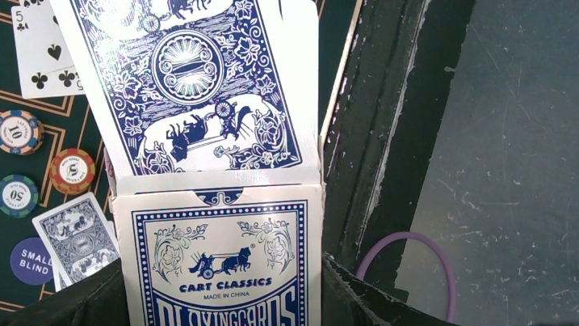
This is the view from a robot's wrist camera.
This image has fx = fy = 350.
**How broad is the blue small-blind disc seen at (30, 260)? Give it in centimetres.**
approx. 4.0 cm

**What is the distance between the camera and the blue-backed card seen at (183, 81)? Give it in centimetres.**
approx. 10.4 cm

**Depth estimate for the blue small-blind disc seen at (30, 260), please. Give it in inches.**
approx. 13.3 in

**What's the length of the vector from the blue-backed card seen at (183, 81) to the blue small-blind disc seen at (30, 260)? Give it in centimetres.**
approx. 31.9 cm

